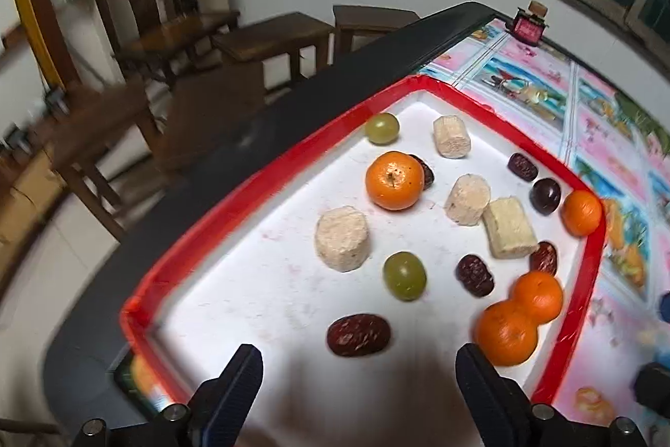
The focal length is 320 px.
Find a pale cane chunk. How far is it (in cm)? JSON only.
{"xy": [342, 240], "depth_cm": 16.7}
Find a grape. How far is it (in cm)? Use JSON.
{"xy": [402, 275], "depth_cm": 16.4}
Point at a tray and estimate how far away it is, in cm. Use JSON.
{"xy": [585, 287], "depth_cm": 17.5}
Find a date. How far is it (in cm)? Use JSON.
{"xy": [359, 334], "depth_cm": 15.3}
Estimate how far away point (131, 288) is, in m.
0.163
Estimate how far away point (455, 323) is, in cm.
17.6
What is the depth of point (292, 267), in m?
0.180
